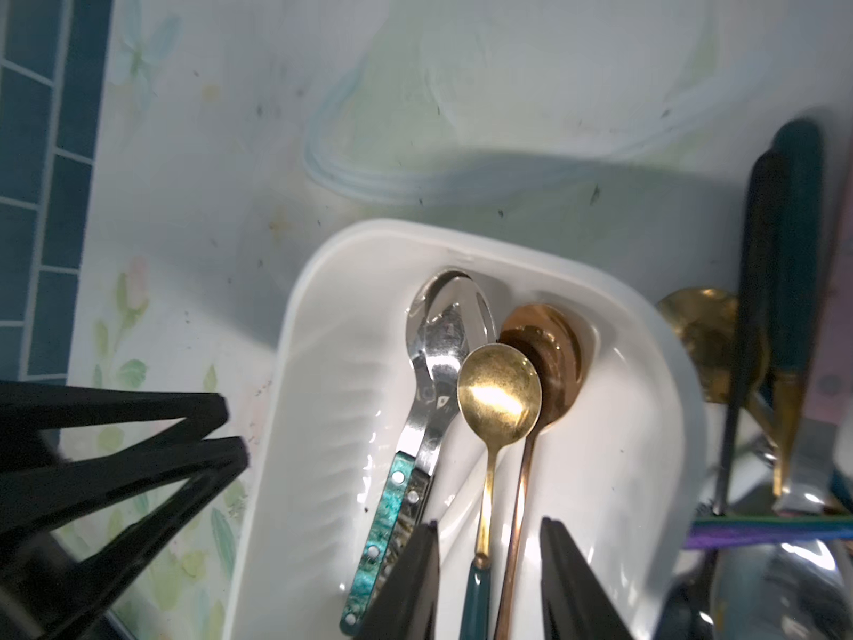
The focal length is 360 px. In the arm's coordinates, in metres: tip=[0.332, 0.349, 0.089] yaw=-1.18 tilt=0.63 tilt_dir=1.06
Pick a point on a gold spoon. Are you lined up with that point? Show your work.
Gold spoon: at (498, 385)
Where the gripper would land, going straight down: (551, 447)
Offset right in the image ≈ -0.015 m
Offset up in the image ≈ 0.030 m
Image right, in the arm's axes = (cos(yaw), sin(yaw)) = (cos(-1.18), sin(-1.18)) = (0.381, -0.925)
Image up, in the arm's axes = (-sin(yaw), cos(yaw)) = (0.925, 0.381)
Move = offset right × image right + offset up × image up = -0.015 × (0.381, -0.925) + 0.030 × (0.925, 0.381) = (0.022, 0.025) m
Target = tip + move = (0.332, 0.349) + (0.022, 0.025) = (0.354, 0.374) m
Distance to move = √(0.022² + 0.025²) = 0.033 m
Lined up (within 0.02 m)? 0.033 ≥ 0.02, so no
